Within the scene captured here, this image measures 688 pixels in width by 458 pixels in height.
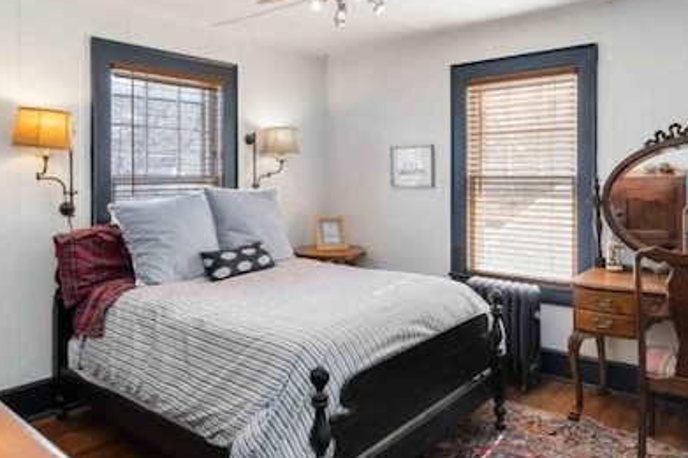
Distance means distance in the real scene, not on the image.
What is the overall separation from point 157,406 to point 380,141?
9.12ft

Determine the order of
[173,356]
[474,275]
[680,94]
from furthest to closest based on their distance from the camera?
[474,275] → [680,94] → [173,356]

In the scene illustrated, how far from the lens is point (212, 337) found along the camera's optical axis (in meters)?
2.35

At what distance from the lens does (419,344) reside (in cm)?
248

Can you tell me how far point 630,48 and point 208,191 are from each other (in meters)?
2.69

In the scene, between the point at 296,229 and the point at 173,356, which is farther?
the point at 296,229

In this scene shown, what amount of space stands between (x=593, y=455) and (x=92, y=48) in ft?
11.6

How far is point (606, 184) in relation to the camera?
136 inches

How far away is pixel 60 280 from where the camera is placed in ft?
10.5

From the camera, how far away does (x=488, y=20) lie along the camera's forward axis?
3797 millimetres

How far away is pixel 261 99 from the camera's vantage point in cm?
446

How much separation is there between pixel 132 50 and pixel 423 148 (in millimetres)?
2114

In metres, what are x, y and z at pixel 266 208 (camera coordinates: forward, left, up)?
(3.83, 0.51, 0.13)

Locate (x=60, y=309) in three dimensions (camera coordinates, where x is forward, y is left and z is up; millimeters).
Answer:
(3268, 1582, -447)

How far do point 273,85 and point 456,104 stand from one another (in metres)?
1.45

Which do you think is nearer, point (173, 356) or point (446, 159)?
point (173, 356)

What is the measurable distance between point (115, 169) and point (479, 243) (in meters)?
2.52

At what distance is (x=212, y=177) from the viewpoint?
4199 mm

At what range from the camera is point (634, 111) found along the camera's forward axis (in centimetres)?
337

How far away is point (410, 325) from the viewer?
2493 millimetres

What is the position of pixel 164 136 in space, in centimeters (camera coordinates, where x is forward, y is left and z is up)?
(391, 121, 62)

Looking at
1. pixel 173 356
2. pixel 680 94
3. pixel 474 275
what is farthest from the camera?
pixel 474 275

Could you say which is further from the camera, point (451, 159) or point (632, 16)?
point (451, 159)
